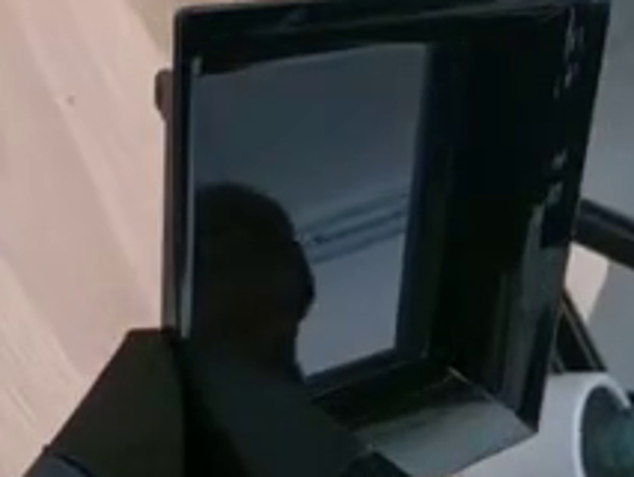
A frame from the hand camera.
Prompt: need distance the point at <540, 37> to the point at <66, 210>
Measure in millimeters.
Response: roughly 129mm

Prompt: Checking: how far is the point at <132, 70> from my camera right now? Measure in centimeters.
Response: That's 24.9cm.

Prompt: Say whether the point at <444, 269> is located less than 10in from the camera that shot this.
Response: yes

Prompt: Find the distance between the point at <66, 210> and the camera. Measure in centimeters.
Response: It's 22.4cm away.

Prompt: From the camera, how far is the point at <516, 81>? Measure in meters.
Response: 0.132m.

